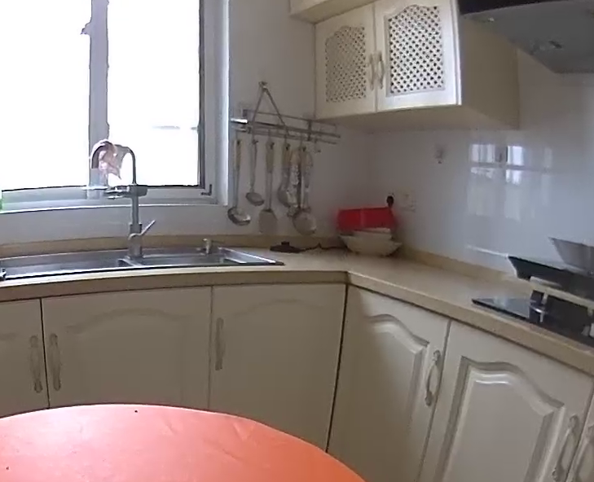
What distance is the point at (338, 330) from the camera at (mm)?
About 1625 mm from the camera.
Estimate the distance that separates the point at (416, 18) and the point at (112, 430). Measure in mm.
It comes to 1507 mm.
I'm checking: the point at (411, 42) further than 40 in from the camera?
Yes.
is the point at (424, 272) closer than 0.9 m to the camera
No.
